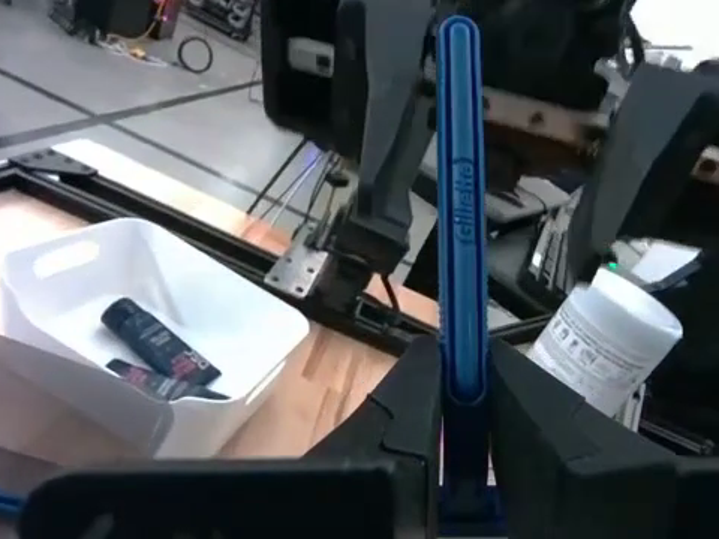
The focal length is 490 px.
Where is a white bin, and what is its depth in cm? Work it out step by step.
Pixel: (120, 259)
Edge pixels: (83, 412), (188, 245)
Size in pixels = sqrt((188 - 83)^2 + (412 - 245)^2) = 197 px
True size ≈ 16.4 cm
Depth = focal length * true size / size in pixels = 490 * 16.4 / 197 = 40.8 cm
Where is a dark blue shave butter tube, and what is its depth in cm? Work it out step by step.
Pixel: (150, 339)
Edge pixels: (109, 307), (204, 383)
Size in pixels = sqrt((204 - 109)^2 + (383 - 307)^2) = 122 px
True size ≈ 10.1 cm
Depth = focal length * true size / size in pixels = 490 * 10.1 / 122 = 40.6 cm
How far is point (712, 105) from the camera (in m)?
0.14
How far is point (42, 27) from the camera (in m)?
3.22
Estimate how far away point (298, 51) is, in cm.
17.7
